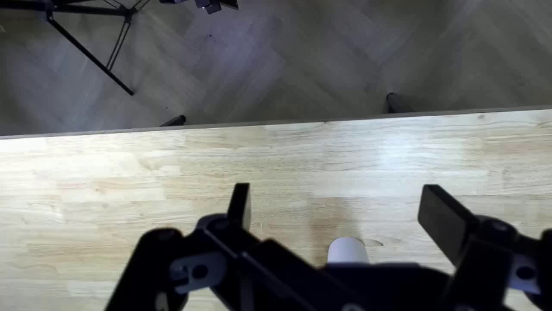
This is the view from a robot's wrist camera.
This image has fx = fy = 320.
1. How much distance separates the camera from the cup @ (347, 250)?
about 1.8 feet
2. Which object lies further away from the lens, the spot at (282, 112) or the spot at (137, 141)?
the spot at (282, 112)
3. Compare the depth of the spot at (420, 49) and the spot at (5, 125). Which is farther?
the spot at (5, 125)
